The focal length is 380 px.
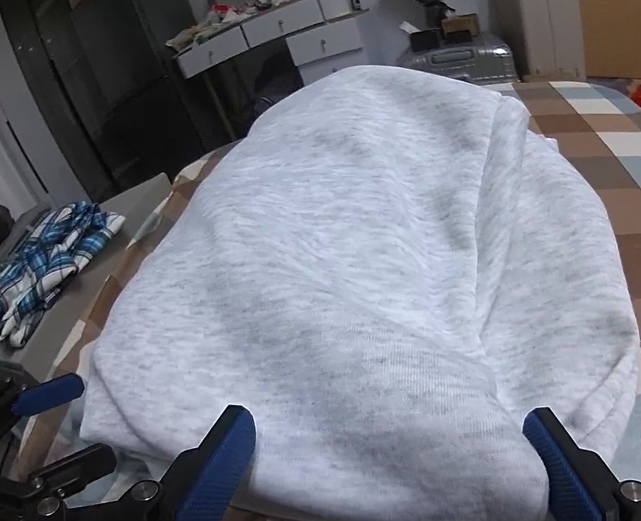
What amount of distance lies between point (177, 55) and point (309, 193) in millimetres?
1989

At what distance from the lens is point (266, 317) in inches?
5.82

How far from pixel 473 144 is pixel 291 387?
155mm

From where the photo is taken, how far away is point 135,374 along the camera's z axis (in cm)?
15.6

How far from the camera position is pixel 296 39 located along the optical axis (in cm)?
158.3

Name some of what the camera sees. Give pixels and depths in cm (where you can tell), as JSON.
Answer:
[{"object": "crumpled blue plaid shirt", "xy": [45, 261]}, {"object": "sweatshirt", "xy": [366, 261], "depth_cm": 16.6}]

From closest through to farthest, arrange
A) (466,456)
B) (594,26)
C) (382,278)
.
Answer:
(466,456) → (382,278) → (594,26)

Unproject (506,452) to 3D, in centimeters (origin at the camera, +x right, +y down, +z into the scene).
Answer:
(5.0, 5.2, 8.7)

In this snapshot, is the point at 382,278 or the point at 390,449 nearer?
the point at 390,449

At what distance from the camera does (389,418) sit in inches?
4.11

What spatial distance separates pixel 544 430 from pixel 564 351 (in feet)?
0.16

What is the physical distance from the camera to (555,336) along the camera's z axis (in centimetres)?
12.9

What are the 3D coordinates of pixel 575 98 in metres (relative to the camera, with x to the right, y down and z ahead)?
(0.353, -0.253, 0.435)

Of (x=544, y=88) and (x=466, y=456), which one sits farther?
(x=544, y=88)

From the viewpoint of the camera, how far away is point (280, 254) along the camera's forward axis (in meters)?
0.17

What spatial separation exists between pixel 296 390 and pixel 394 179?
0.389 feet

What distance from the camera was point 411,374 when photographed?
11.1 centimetres

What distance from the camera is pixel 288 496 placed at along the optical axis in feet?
0.36
